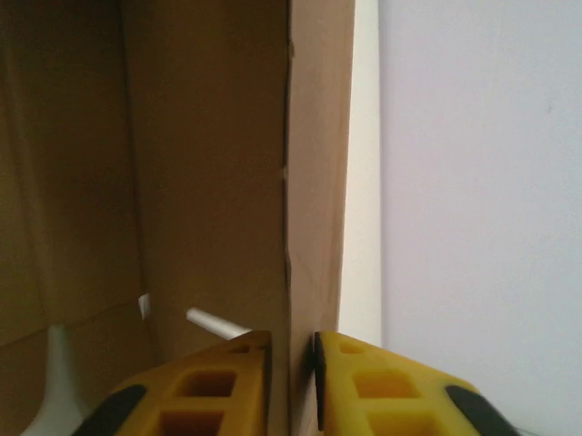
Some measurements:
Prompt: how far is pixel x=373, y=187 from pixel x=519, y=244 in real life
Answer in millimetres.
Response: 195mm

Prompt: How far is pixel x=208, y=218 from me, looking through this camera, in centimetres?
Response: 13.1cm

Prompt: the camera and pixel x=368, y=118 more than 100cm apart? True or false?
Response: false

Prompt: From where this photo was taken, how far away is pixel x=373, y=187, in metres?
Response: 0.463m

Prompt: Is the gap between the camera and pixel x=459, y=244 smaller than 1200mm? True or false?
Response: true

